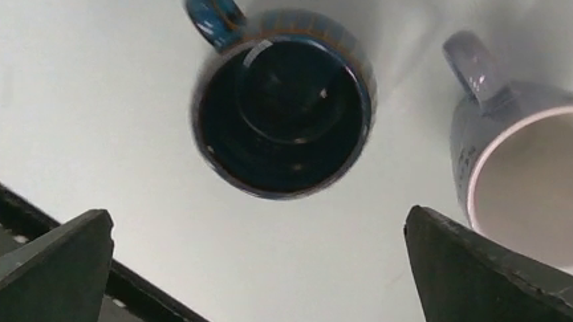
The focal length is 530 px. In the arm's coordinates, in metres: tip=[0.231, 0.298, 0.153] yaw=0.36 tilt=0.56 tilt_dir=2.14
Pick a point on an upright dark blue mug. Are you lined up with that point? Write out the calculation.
Upright dark blue mug: at (283, 111)
Where the gripper would land: (289, 99)
Gap right in the image ≈ -0.004 m
Gap up in the image ≈ -0.007 m
Image right, in the arm's axes = (cos(yaw), sin(yaw)) = (cos(0.36), sin(0.36)) = (0.936, 0.352)
Image up, in the arm's axes = (-sin(yaw), cos(yaw)) = (-0.352, 0.936)
Move = gap right × image right + gap up × image up = -0.004 × (0.936, 0.352) + (-0.007) × (-0.352, 0.936) = (-0.001, -0.008) m
New position = tip + move = (0.231, 0.298) + (-0.001, -0.008) = (0.230, 0.290) m
Distance to move = √((-0.001)² + (-0.008)²) = 0.008 m
Lined up (within 0.02 m)? 0.008 < 0.02, so yes
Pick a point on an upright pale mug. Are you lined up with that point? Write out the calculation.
Upright pale mug: at (561, 183)
Where the gripper would land: (289, 99)
Gap right in the image ≈ 0.126 m
Gap up in the image ≈ -0.027 m
Image right, in the arm's axes = (cos(yaw), sin(yaw)) = (cos(0.36), sin(0.36)) = (0.936, 0.352)
Image up, in the arm's axes = (-sin(yaw), cos(yaw)) = (-0.352, 0.936)
Move = gap right × image right + gap up × image up = 0.126 × (0.936, 0.352) + (-0.027) × (-0.352, 0.936) = (0.127, 0.019) m
New position = tip + move = (0.231, 0.298) + (0.127, 0.019) = (0.358, 0.317) m
Distance to move = √(0.127² + 0.019²) = 0.128 m
Lined up (within 0.02 m)? 0.128 ≥ 0.02, so no
